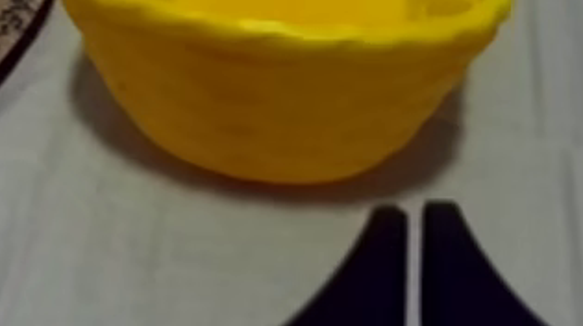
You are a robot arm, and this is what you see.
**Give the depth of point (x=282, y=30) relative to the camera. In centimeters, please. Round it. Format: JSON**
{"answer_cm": 21}

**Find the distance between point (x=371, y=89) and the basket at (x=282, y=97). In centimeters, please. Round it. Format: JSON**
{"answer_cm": 3}

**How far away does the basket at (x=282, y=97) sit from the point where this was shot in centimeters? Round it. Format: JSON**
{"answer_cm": 24}

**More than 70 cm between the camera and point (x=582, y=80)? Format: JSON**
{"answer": false}

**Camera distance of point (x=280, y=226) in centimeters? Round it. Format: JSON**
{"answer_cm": 30}

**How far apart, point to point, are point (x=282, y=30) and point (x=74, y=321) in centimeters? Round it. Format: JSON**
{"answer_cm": 14}

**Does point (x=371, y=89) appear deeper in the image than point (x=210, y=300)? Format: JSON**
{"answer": false}

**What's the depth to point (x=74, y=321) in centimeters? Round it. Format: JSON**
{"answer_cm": 27}

